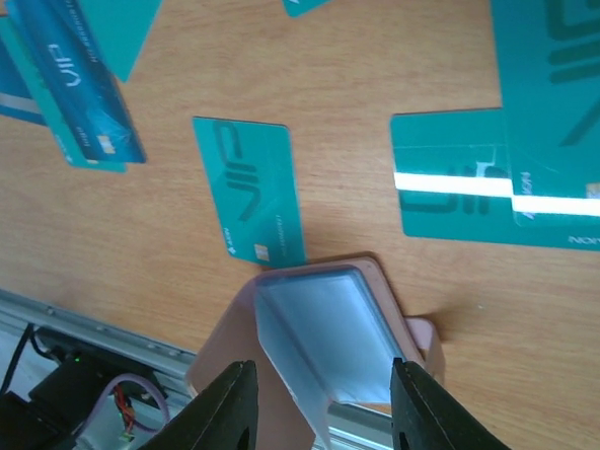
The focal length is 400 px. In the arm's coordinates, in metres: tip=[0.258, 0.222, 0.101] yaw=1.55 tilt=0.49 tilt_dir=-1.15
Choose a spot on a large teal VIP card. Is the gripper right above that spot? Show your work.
Large teal VIP card: at (451, 172)
Spot straight below the gripper: (424, 199)
Offset right in the image ≈ 0.008 m
Offset up in the image ≈ 0.014 m
Image right, in the arm's axes = (cos(yaw), sin(yaw)) = (cos(1.55), sin(1.55)) = (0.021, 1.000)
Image up, in the arm's axes = (-sin(yaw), cos(yaw)) = (-1.000, 0.021)
Move = offset right * image right + offset up * image up = 0.008 * (0.021, 1.000) + 0.014 * (-1.000, 0.021) = (-0.014, 0.008) m
Goal = tip + move = (0.258, 0.222) + (-0.014, 0.008) = (0.244, 0.230) m
Distance to move = sqrt((-0.014)^2 + 0.008^2) = 0.016 m
Lined up (within 0.02 m)? 0.016 < 0.02, so yes
